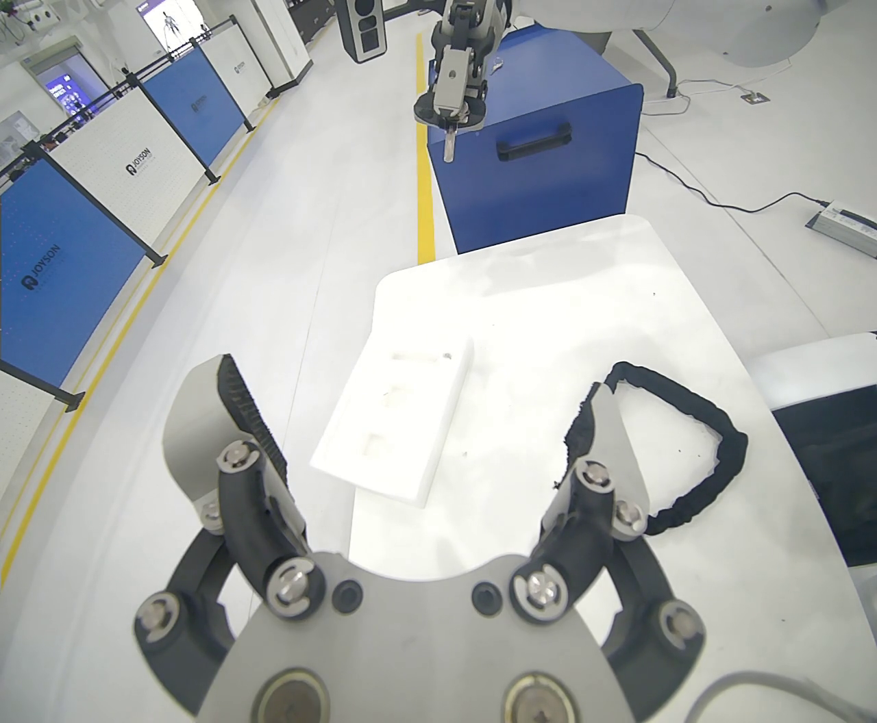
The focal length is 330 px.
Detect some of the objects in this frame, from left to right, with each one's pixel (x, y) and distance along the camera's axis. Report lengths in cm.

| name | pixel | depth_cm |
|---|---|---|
| white partition panel | [128, 157] | 265.8 |
| blue partition panel | [191, 94] | 338.0 |
| white partition panel | [228, 51] | 397.4 |
| white foam block | [387, 429] | 54.1 |
| blue box | [554, 148] | 63.9 |
| black fabric loop | [730, 454] | 37.6 |

